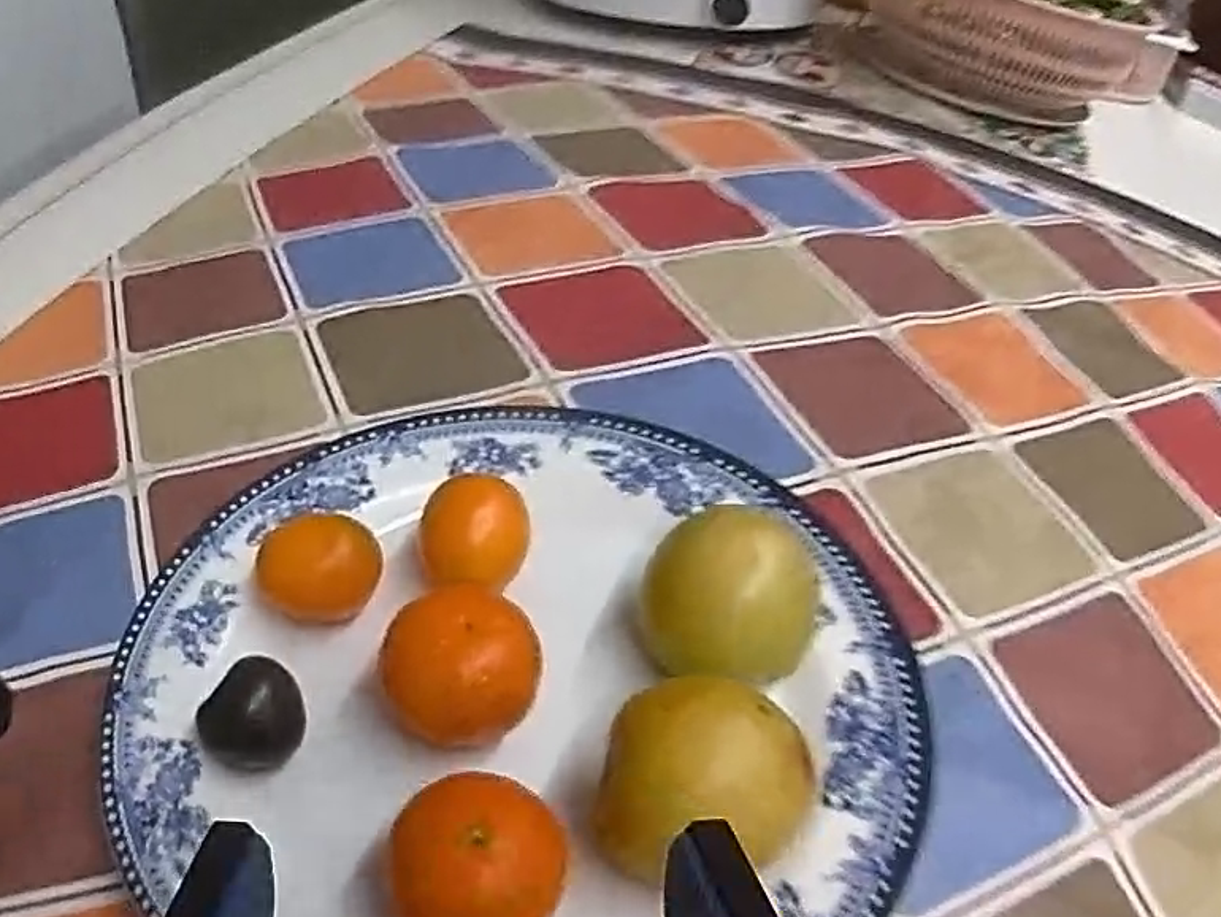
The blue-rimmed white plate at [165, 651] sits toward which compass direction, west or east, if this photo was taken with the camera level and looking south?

east

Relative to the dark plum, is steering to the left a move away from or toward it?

toward

